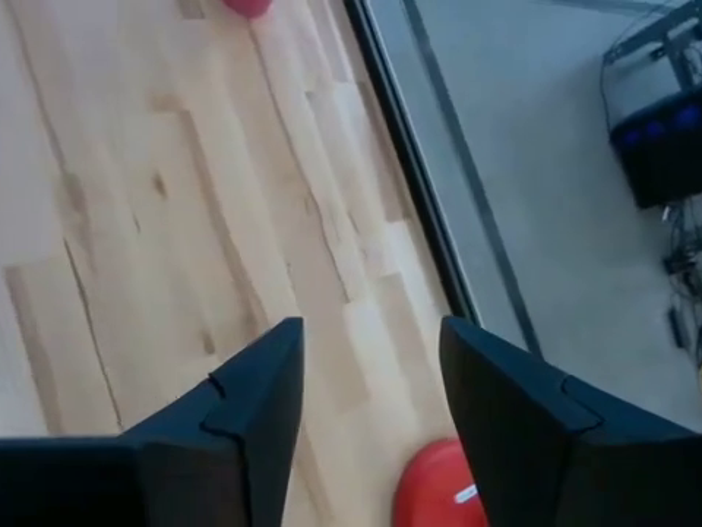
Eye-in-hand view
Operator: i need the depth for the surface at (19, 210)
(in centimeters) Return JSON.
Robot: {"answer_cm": 35.3}
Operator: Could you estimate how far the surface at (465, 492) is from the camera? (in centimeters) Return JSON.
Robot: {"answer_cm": 47.7}
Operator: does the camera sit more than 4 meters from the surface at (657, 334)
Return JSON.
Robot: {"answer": false}
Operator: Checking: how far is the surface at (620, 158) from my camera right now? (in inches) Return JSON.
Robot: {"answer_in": 99.6}
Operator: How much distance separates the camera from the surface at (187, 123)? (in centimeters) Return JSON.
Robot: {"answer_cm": 44.0}
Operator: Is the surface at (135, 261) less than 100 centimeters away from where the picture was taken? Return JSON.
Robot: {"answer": true}
